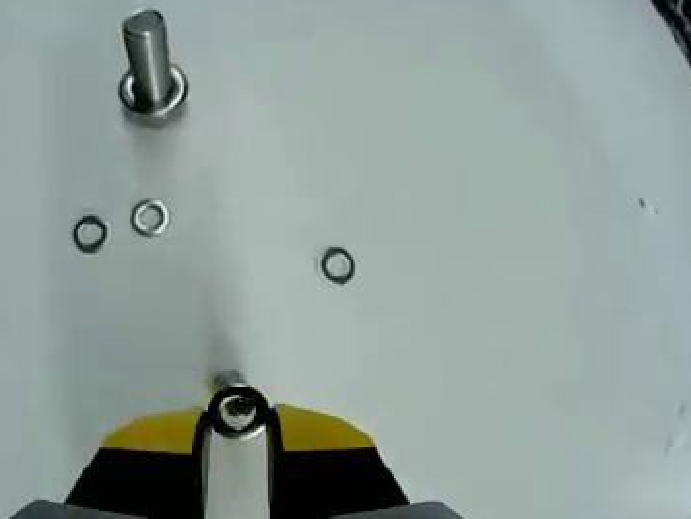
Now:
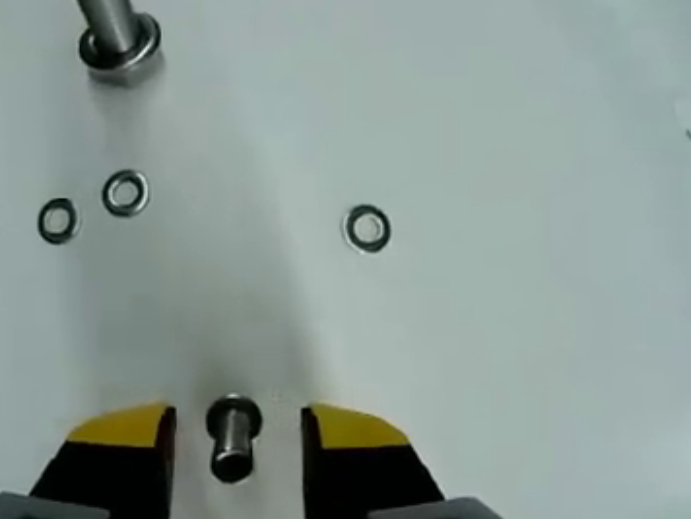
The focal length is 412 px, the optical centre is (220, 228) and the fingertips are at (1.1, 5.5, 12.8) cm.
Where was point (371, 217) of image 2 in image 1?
[341, 257]
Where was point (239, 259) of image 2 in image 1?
[236, 282]
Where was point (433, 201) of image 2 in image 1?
[394, 247]
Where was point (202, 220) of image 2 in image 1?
[210, 248]
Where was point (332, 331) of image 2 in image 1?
[304, 346]
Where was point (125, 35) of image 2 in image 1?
[160, 89]
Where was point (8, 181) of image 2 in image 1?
[41, 194]
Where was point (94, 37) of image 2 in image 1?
[132, 83]
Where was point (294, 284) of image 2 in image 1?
[276, 306]
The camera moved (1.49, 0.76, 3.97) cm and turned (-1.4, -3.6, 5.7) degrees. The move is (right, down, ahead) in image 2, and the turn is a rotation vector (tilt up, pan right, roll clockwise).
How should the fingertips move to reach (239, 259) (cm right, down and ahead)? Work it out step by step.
Same point in image 1: (236, 282)
Lens distortion: small
Corrected for the turn = (236, 282) rotated by (1.4, 3.6, -5.7) degrees = (267, 269)
Disparity in x = 267 - 239 = 28 px
Pixels from centre = 267 - 220 = 47 px
Depth = (focal length * move right - pixels from centre * move ahead) / disparity = (412 * 1.49 - 47 * 3.97) / 28 = (613.88 - 186.59) / 28 = 427.29 / 28 = 15.3 cm
Right of the camera = (x - centre x) * depth / focal length = (239 - 220) * 15.3 / 412 = 0.7 cm
Down from the camera = (y - centre y) * depth / focal length = (259 - 228) * 15.3 / 412 = 1.2 cm
Offset = (right, down, depth) - fingertips = (0.7, 1.2, 15.3) - (1.1, 5.5, 12.8) = (-0.4, -4.3, 2.5) cm
Between the fingers? no
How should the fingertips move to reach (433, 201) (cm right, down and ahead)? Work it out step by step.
Same point in image 1: (394, 247)
Lens distortion: too large to triangulate
Estimated depth: about 15.7 cm
Right of the camera: about 9.0 cm
Down from the camera: about -1.2 cm
Offset = (right, down, depth) - fingertips = (9.0, -1.2, 15.7) - (1.1, 5.5, 12.8) = (7.9, -6.7, 2.9) cm
Between the fingers? no
